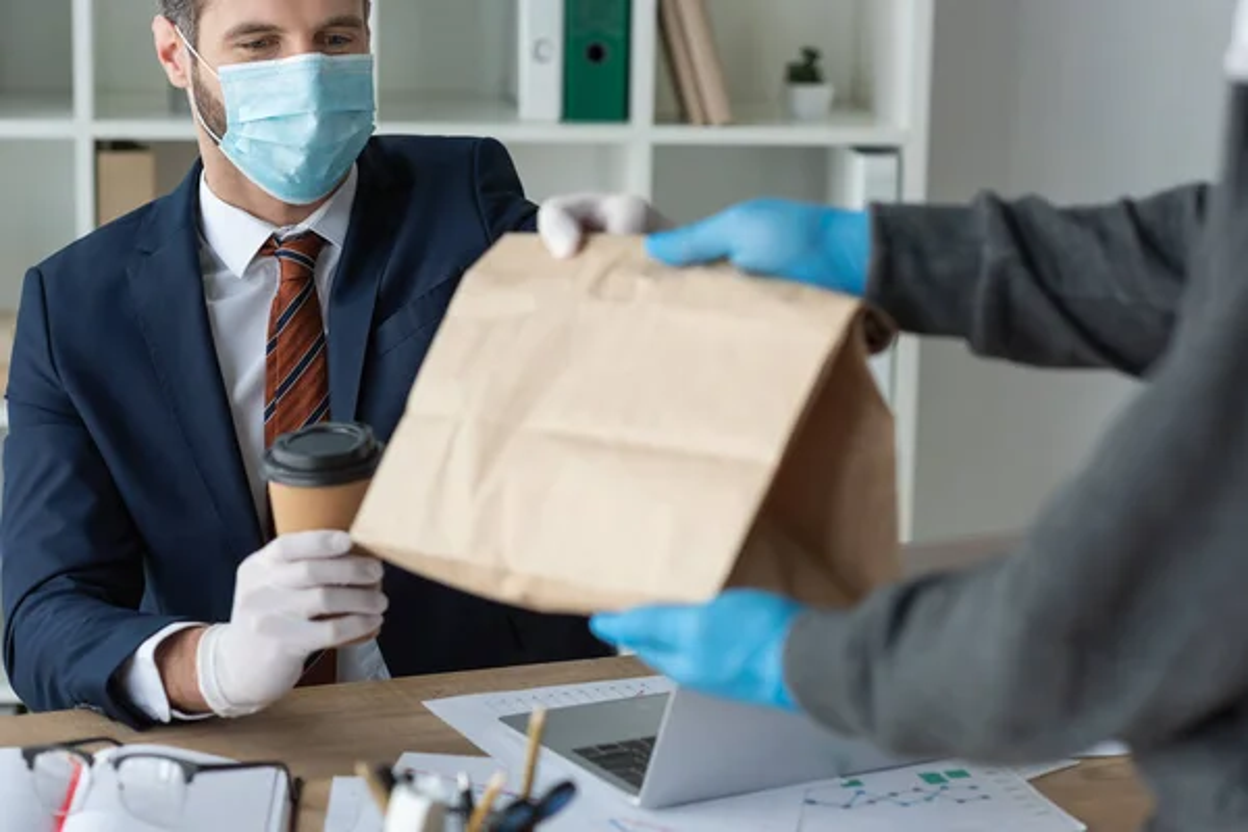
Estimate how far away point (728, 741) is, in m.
2.120
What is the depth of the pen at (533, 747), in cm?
170.2
